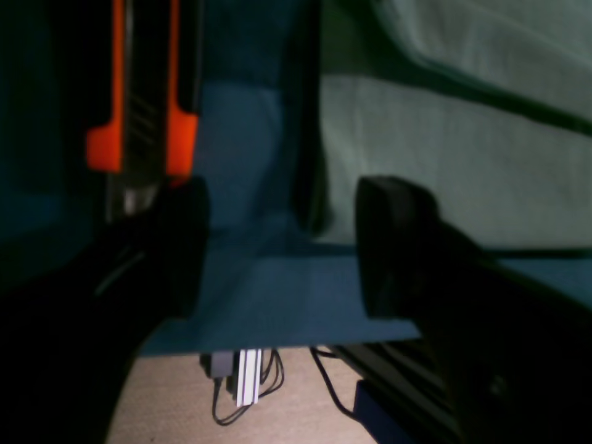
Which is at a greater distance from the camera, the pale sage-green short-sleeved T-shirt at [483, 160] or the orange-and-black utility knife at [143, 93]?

The pale sage-green short-sleeved T-shirt is more distant.

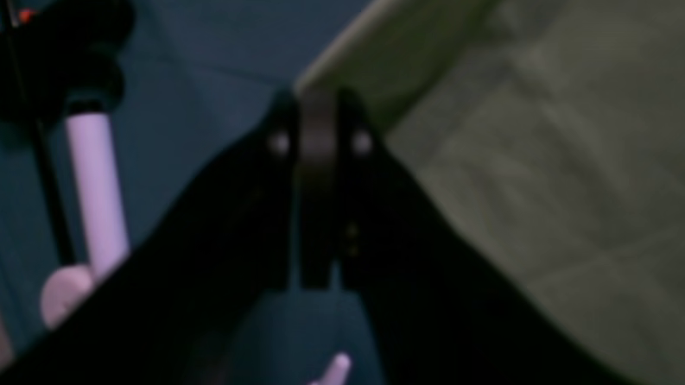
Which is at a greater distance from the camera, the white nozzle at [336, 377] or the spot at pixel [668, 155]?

The white nozzle at [336, 377] is more distant.

